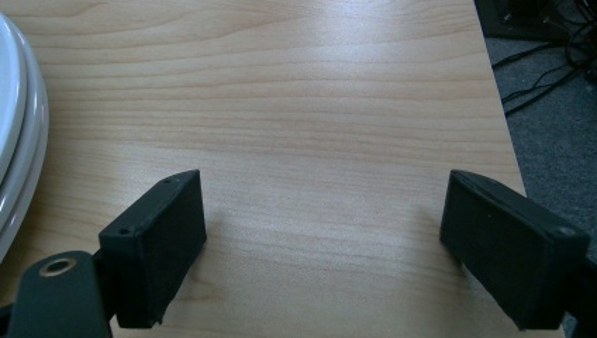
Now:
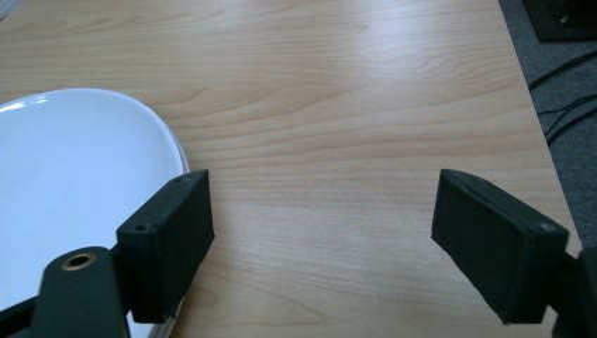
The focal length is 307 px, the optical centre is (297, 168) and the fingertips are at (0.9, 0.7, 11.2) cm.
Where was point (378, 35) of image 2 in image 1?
out of view
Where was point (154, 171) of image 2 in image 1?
out of view
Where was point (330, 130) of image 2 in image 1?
[254, 62]
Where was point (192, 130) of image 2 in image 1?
[72, 51]
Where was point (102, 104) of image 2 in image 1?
out of view
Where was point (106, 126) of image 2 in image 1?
out of view
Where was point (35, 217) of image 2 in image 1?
out of view
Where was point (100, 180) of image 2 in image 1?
out of view
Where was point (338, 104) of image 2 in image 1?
[268, 34]
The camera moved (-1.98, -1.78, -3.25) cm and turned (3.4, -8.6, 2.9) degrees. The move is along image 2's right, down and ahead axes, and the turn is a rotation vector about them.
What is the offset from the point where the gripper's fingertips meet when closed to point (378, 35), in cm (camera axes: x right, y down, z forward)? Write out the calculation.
In image 1: out of view, so can't triangulate
Depth ≈ 21.6 cm
Right of the camera = (x − centre x) × depth / focal length = (378 − 297) × 21.6 / 307 = 5.7 cm
Down from the camera = (y − centre y) × depth / focal length = (35 − 168) × 21.6 / 307 = -9.4 cm
Offset = (right, down, depth) − fingertips = (5.7, -9.4, 21.6) − (0.9, 0.7, 11.2) = (4.8, -10.1, 10.4) cm
If I closed now, would that point be between the fingertips? no
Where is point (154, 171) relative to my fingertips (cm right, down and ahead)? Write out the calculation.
In image 1: out of view, so can't triangulate
Depth ≈ 16.5 cm
Right of the camera = (x − centre x) × depth / focal length = (154 − 297) × 16.5 / 307 = -7.7 cm
Down from the camera = (y − centre y) × depth / focal length = (171 − 168) × 16.5 / 307 = 0.2 cm
Offset = (right, down, depth) − fingertips = (-7.7, 0.2, 16.5) − (0.9, 0.7, 11.2) = (-8.6, -0.5, 5.3) cm
If I closed now, would that point be between the fingertips? no
